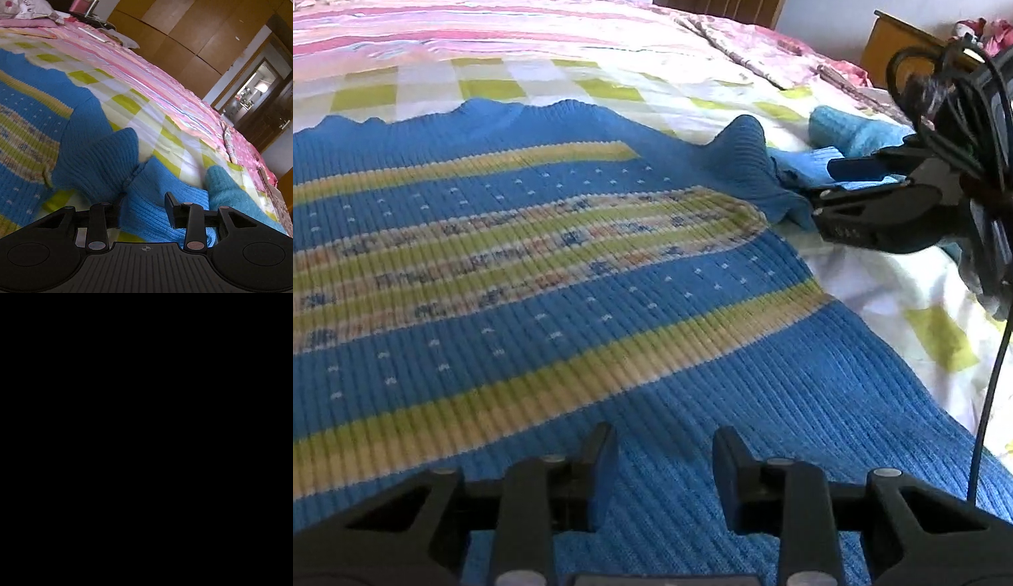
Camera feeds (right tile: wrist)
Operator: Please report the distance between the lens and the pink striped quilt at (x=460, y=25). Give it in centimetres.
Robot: 61.3
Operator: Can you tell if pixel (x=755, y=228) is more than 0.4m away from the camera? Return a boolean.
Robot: False
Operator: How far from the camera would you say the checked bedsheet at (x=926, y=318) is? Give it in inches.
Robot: 11.9
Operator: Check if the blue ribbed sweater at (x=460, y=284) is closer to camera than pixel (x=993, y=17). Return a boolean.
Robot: True
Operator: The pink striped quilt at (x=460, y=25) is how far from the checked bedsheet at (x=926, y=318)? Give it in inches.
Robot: 27.4
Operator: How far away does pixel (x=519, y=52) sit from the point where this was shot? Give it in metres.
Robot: 0.528
